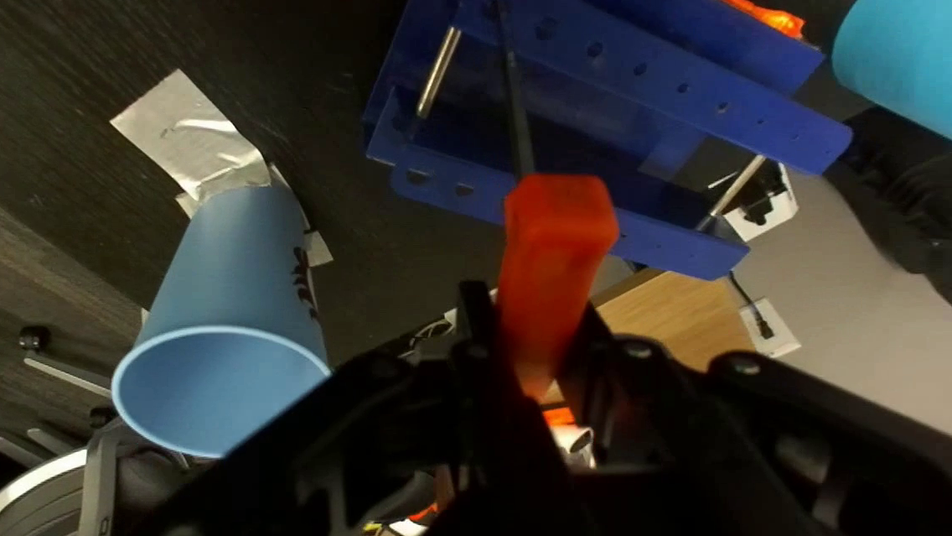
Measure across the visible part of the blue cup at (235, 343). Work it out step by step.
Actual span: about 13.3 cm
Edge pixels: (182, 452), (301, 212)
Span in pixels = sqrt((301 - 182)^2 + (452 - 212)^2) = 268 px
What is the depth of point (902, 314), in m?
1.18
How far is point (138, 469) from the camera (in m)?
1.29
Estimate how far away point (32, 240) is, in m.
1.45
